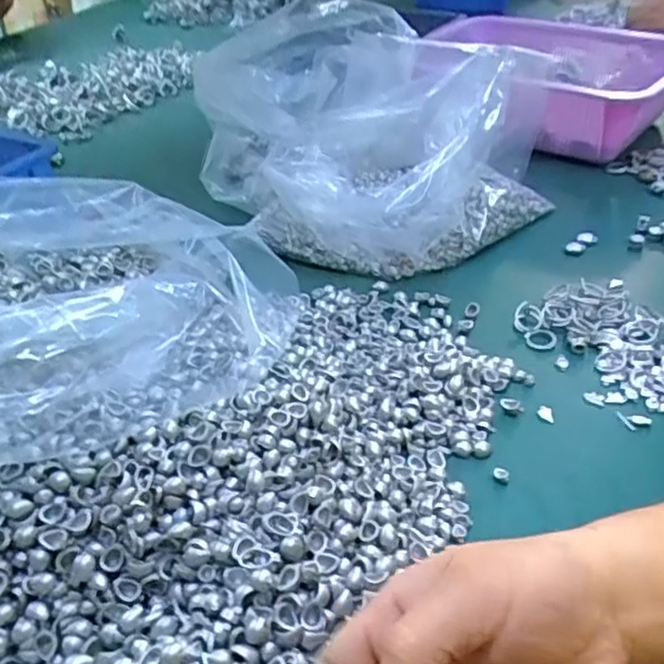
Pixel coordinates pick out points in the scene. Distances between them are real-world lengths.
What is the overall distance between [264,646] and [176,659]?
0.035m

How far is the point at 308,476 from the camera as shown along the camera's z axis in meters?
0.345

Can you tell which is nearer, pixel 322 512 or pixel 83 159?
pixel 322 512

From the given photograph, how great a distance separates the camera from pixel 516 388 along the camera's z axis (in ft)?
1.388

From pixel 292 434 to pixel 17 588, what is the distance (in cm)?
14.8

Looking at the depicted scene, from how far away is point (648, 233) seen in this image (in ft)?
1.773

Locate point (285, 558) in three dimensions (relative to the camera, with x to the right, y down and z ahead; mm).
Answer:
(-21, 104, 299)

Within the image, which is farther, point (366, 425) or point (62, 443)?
point (366, 425)

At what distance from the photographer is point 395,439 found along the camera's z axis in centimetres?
38.9

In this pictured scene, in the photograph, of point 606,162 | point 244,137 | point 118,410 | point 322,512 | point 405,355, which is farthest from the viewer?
point 244,137

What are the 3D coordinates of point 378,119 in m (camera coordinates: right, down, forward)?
(0.041, -0.187, 0.592)

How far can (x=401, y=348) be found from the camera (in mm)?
452

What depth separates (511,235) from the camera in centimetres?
56.7

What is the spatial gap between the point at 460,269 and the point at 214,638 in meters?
0.353

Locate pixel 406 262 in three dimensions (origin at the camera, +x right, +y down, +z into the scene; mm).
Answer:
(61, -56, 538)

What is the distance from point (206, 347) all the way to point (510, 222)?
0.958 ft

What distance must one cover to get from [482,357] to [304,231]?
0.642 feet

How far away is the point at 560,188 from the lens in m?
0.608

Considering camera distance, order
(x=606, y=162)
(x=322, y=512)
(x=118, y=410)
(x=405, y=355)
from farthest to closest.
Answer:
(x=606, y=162) → (x=405, y=355) → (x=118, y=410) → (x=322, y=512)

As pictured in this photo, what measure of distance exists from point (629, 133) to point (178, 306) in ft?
1.504

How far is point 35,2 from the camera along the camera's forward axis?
243.5cm

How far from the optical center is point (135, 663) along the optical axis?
10.68 inches

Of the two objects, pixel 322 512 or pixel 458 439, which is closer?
pixel 322 512
